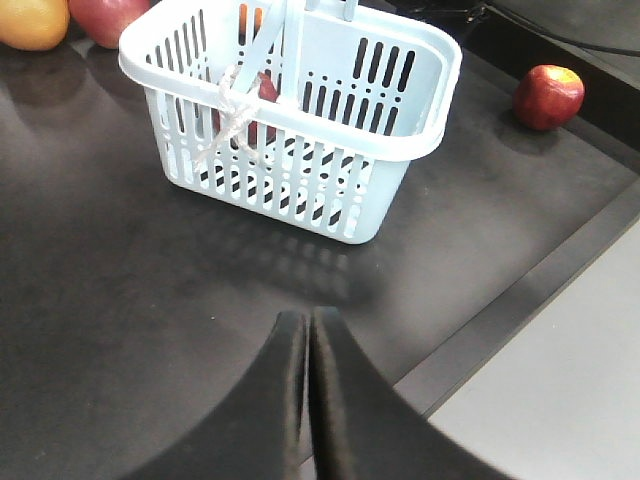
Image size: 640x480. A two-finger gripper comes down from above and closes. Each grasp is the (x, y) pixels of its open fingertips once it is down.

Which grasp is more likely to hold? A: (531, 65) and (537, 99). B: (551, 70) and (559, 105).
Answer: B

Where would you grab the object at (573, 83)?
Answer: [[520, 73], [589, 100]]

